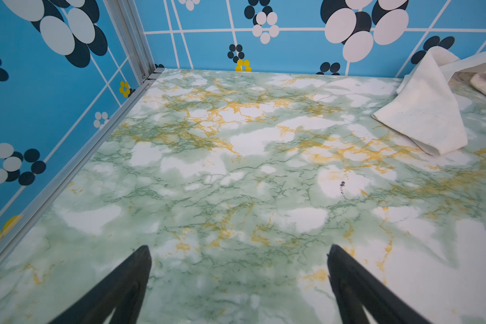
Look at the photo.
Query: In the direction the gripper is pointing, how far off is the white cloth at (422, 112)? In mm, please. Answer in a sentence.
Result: The forward offset of the white cloth at (422, 112) from the gripper's fingertips along the approach axis is 202 mm.
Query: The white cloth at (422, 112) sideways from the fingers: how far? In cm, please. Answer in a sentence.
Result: The left-right offset of the white cloth at (422, 112) with respect to the end effector is 28.1 cm right.
